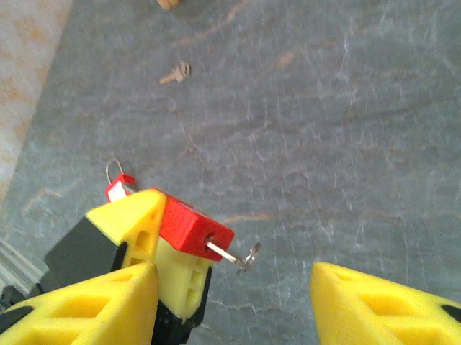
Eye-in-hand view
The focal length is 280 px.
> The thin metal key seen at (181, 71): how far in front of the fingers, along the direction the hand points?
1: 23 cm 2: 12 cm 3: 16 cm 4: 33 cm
4
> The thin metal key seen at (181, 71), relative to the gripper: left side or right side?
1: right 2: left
2
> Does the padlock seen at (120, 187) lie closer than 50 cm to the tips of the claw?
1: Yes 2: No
1
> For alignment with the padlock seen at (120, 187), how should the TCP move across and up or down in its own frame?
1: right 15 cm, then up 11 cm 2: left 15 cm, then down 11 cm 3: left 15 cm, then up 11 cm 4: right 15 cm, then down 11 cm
2
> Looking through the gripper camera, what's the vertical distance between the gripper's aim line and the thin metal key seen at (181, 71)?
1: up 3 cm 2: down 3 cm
1
